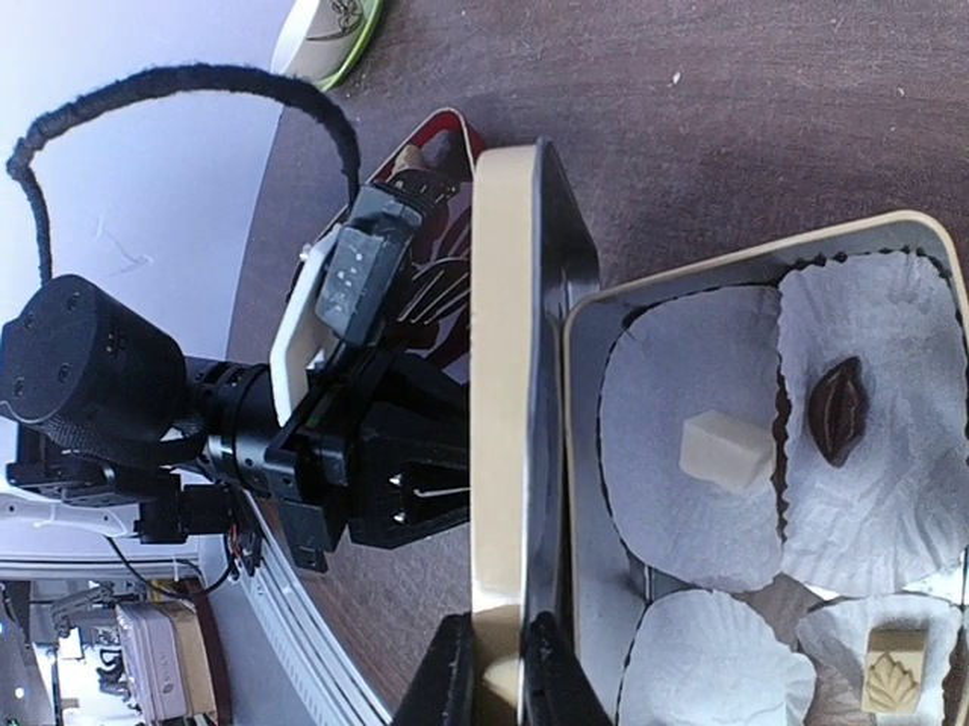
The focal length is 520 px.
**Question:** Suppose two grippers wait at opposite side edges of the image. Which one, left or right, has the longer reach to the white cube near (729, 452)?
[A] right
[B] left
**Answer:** B

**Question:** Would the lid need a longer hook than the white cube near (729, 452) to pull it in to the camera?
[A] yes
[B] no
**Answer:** B

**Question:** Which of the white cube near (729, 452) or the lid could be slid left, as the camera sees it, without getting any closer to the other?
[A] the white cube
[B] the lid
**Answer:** B

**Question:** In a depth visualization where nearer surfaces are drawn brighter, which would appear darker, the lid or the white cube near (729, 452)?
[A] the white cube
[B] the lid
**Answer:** A

